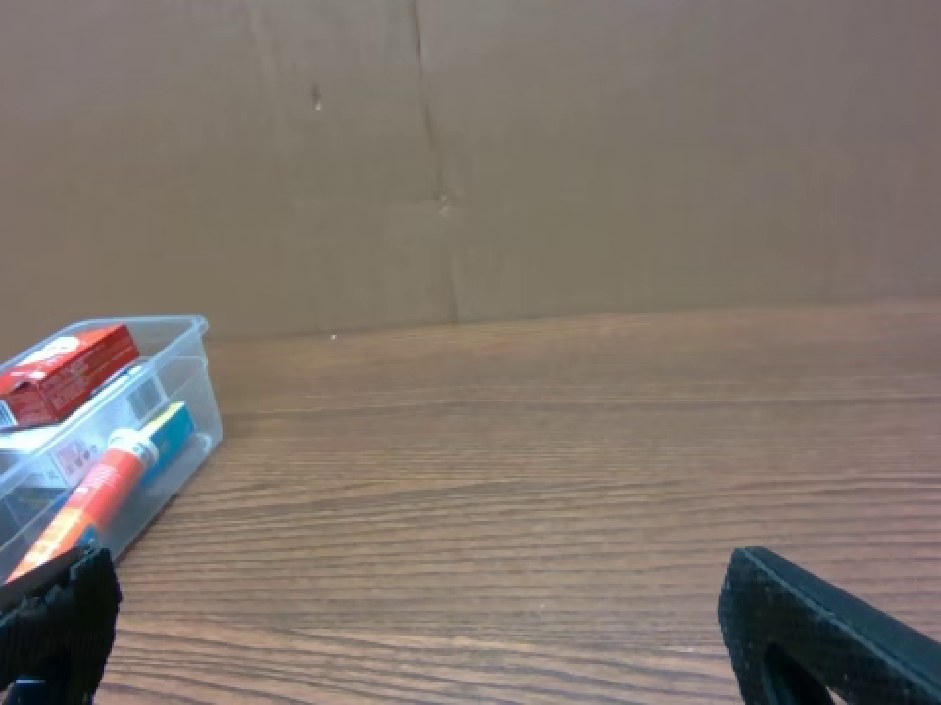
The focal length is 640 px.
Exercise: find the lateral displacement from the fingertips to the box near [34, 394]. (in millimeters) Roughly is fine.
left 243

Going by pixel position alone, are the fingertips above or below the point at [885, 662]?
above

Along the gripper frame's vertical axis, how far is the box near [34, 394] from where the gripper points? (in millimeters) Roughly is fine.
down 124

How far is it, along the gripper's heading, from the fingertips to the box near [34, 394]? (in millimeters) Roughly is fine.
284

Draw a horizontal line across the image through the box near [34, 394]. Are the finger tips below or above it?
below

